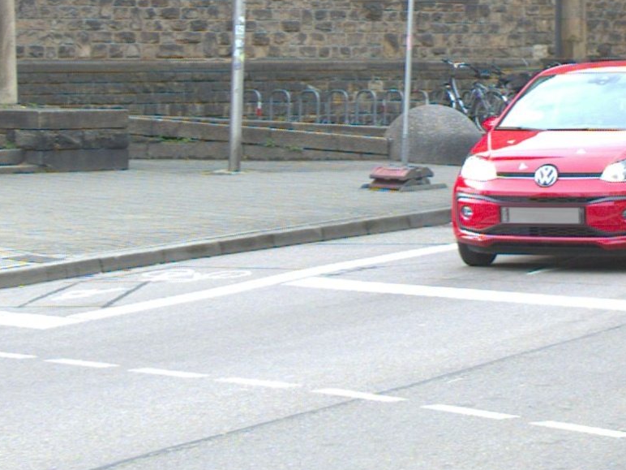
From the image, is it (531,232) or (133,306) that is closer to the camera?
(133,306)

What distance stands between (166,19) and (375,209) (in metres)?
15.9

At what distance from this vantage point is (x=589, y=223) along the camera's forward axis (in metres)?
19.4

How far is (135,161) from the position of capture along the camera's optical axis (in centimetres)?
3022

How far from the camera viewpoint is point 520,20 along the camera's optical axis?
46511mm

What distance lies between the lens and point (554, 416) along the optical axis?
11899 millimetres

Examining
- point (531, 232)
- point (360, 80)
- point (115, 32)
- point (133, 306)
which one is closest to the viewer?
point (133, 306)

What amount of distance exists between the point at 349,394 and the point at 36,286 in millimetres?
6722

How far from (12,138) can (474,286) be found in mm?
11985

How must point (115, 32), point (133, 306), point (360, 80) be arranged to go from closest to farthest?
point (133, 306)
point (115, 32)
point (360, 80)

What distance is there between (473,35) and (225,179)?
1711 cm

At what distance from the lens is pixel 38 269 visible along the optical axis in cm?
1922

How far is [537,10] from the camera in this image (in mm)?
46718

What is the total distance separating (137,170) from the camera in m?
30.2

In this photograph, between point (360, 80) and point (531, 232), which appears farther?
point (360, 80)

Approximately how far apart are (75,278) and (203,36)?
22782 mm

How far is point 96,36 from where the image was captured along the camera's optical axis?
40765mm

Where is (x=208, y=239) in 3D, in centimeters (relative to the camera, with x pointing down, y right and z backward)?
(3, -83, -2214)

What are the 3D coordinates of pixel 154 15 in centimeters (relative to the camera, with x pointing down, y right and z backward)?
(-326, -237, -4142)

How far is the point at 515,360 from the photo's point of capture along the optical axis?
14.2 metres

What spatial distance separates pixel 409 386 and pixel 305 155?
20726 millimetres

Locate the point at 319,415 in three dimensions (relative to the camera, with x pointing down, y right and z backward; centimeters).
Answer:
(76, 3, -1186)
